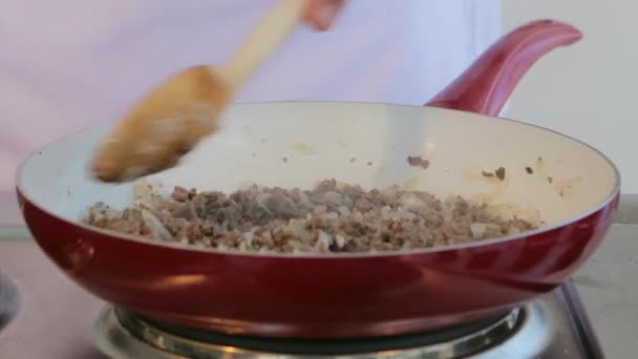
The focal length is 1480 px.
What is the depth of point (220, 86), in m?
0.708
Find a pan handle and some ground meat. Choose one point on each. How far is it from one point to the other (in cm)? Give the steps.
Pan handle: at (503, 66), depth: about 83.7 cm
Ground meat: at (311, 218), depth: about 71.3 cm
Gap in the image plane: about 13.6 cm
Depth gap = 83.7 - 71.3 = 12.4 cm
Distance = sqrt(gap in the image plane^2 + depth gap^2) = sqrt(13.6^2 + 12.4^2) = 18.4 cm
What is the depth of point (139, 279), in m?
0.599
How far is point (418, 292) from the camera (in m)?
0.587
